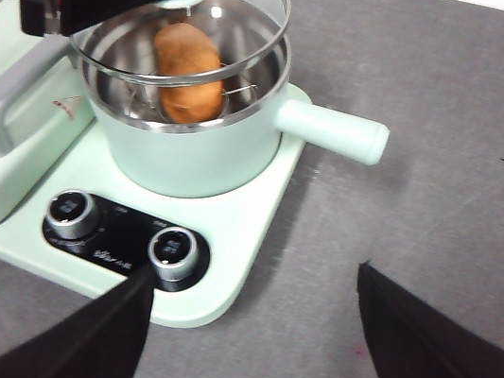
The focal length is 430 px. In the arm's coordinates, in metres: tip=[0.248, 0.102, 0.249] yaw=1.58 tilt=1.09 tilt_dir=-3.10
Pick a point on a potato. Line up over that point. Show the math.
Potato: at (192, 101)
Where the gripper would land: below the image
Offset right in the image ≈ -0.051 m
Offset up in the image ≈ 0.189 m
Image right, in the arm's axes = (cos(yaw), sin(yaw)) = (cos(1.58), sin(1.58)) = (-0.009, 1.000)
Image up, in the arm's axes = (-sin(yaw), cos(yaw)) = (-1.000, -0.009)
Move = offset right × image right + offset up × image up = -0.051 × (-0.009, 1.000) + 0.189 × (-1.000, -0.009) = (-0.189, -0.053) m
Goal = tip + move = (0.248, 0.102) + (-0.189, -0.053) = (0.059, 0.049) m
Length of the move = √((-0.189)² + (-0.053)²) = 0.196 m
Lined up before moving (within 0.02 m)? 0.196 ≥ 0.02, so no
